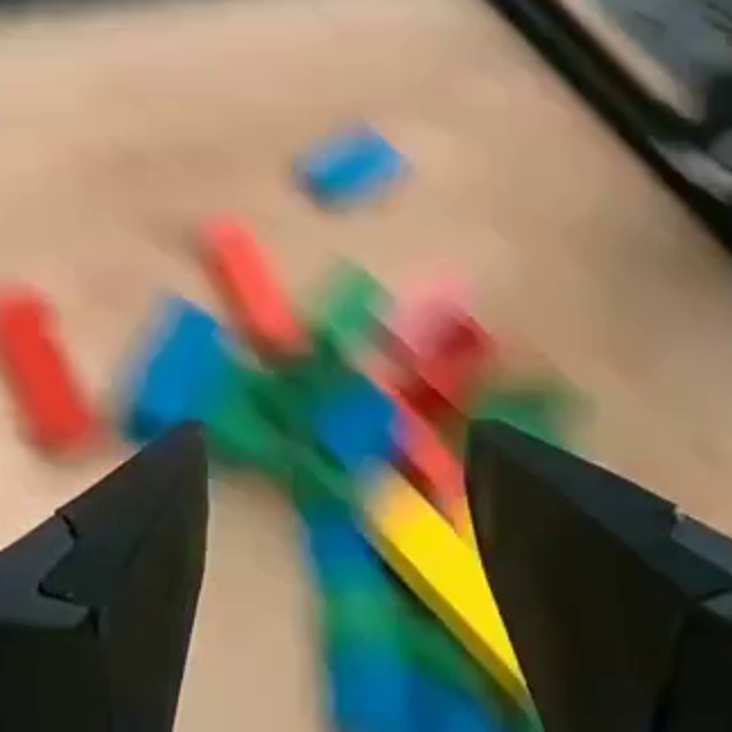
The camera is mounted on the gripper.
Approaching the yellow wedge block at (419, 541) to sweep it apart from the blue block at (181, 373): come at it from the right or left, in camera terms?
Left
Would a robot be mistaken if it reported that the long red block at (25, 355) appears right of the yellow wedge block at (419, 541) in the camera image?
Yes
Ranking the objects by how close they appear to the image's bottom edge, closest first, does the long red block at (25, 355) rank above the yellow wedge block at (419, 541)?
No
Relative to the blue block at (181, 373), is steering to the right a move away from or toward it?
Away from
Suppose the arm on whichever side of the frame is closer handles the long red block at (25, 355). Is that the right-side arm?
No
